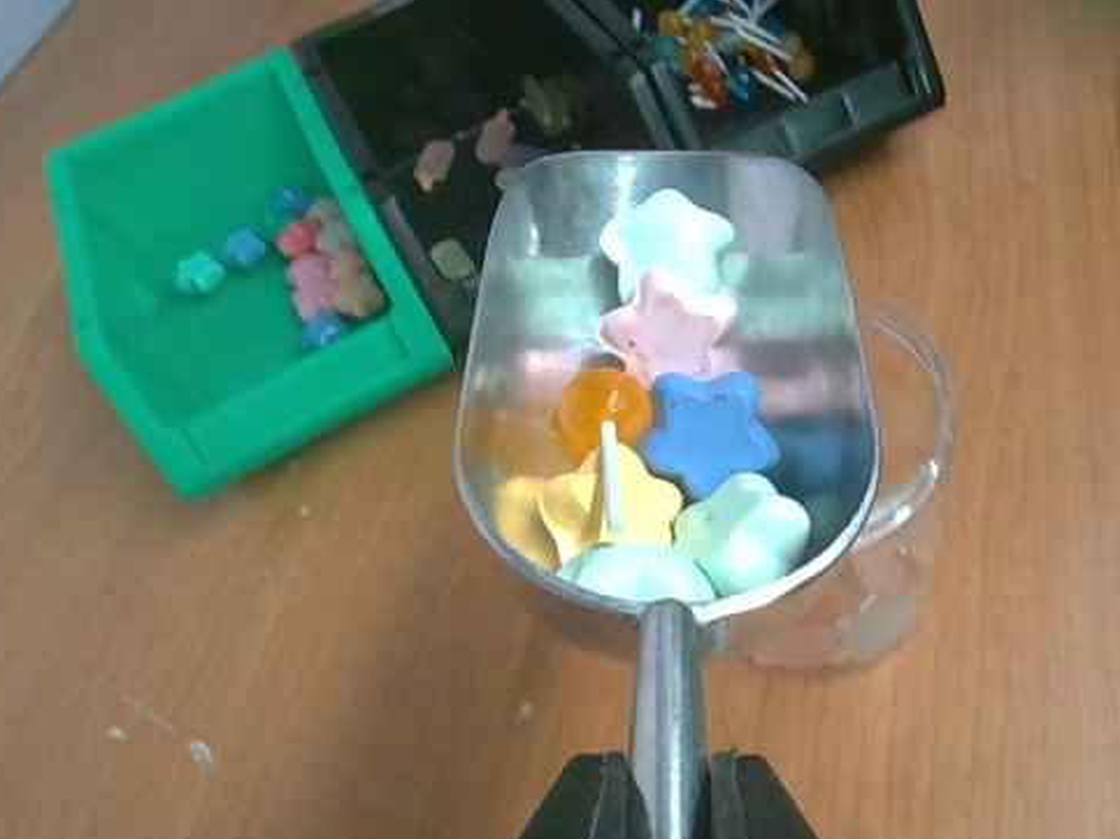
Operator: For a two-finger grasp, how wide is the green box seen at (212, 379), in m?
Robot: About 0.120 m.
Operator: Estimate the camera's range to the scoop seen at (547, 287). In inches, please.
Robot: About 6.2 in.
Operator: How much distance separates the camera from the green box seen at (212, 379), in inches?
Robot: About 16.7 in.
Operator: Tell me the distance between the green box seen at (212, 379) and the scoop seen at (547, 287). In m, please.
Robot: About 0.329 m.
